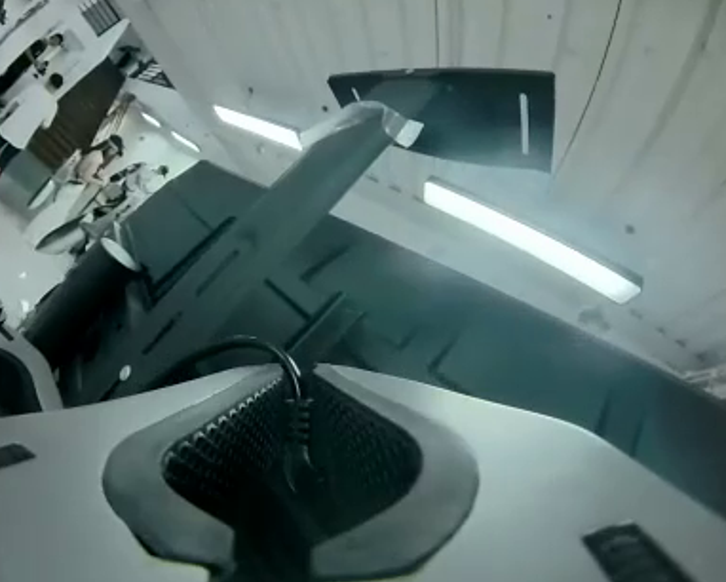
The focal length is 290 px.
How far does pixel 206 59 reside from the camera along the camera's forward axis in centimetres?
203.3

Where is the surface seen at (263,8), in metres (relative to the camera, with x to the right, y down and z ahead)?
(-0.580, -1.856, 1.268)

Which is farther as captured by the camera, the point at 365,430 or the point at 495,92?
the point at 495,92

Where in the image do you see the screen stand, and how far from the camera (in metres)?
[320, 174], 0.203 metres

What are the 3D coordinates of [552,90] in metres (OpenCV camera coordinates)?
(0.170, -0.154, 0.196)

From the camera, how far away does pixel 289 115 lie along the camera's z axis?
224.3 centimetres

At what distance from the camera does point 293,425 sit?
11.2 centimetres

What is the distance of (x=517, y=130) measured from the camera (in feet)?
0.826

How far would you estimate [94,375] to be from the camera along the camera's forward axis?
18.3cm

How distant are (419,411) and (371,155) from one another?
178 millimetres

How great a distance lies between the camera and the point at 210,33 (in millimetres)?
1657

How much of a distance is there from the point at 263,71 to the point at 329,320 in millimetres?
2569

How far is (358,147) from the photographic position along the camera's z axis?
20.4cm

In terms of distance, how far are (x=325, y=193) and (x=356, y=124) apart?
8.0 centimetres

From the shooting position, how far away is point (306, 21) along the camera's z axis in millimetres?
1277

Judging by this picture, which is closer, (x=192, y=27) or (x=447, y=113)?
(x=447, y=113)

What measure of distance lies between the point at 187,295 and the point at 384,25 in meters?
1.685

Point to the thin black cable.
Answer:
(291, 409)

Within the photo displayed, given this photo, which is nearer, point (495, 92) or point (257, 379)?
point (257, 379)
